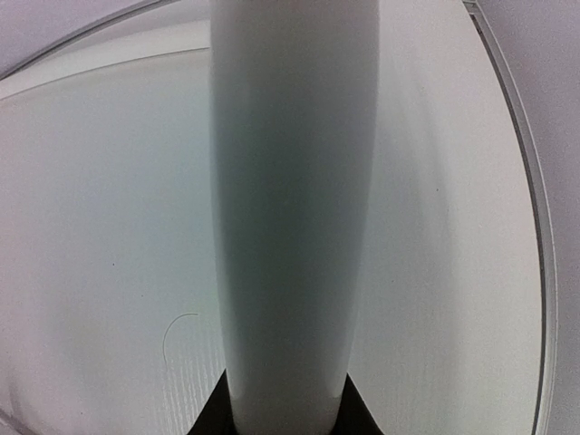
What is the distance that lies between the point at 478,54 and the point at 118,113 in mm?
307

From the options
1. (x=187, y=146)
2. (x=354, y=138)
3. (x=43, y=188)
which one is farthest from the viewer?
(x=43, y=188)

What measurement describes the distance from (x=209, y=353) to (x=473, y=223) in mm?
194

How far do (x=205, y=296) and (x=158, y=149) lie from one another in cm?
11.7

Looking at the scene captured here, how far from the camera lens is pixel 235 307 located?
0.191m

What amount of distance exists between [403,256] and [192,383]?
165 mm

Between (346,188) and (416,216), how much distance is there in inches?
1.90

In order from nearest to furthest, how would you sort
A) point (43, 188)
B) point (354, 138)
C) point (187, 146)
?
point (354, 138) → point (187, 146) → point (43, 188)

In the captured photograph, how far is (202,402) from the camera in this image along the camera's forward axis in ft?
0.609

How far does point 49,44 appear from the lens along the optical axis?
296mm

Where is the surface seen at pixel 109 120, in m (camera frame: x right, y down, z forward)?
(-0.154, -0.087, 0.238)

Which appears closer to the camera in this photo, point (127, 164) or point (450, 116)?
point (450, 116)

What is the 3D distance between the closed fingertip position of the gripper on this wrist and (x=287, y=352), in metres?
0.092

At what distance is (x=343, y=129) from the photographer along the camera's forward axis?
200mm

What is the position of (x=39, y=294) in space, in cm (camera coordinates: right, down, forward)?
(-22.6, 7.1, 22.2)

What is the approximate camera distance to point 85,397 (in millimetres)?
199

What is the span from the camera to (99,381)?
7.87 inches

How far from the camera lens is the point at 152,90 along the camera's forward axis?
0.771 feet

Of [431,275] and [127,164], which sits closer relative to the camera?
[431,275]

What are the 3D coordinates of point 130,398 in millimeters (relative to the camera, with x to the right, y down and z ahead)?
(-118, 139, 194)

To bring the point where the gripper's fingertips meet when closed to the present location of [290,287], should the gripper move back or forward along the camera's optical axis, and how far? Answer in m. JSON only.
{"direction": "forward", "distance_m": 0.093}

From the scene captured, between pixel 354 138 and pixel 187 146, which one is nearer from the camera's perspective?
pixel 354 138

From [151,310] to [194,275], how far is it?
43mm

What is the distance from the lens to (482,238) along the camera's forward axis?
0.574ft

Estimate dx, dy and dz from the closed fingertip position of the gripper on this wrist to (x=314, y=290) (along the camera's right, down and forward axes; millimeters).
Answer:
(16, -7, 91)

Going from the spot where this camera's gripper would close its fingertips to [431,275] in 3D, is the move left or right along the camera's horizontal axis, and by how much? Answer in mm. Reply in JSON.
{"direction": "right", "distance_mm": 90}

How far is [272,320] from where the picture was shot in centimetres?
18.5
